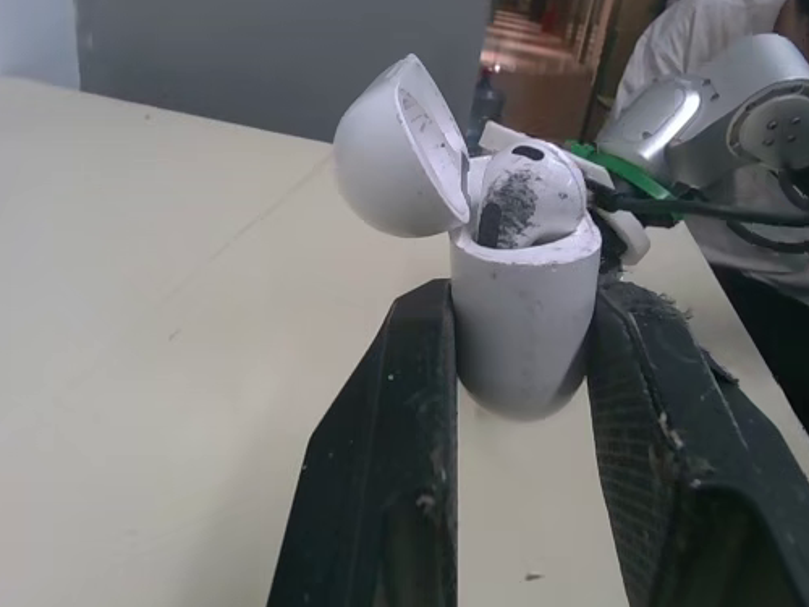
**How wide should I open the fingers to get around the lid at x=400, y=152?**
Around 1.8 centimetres.

**Let's figure out how wide the earbud at x=534, y=188 is.**
Around 1.3 centimetres.

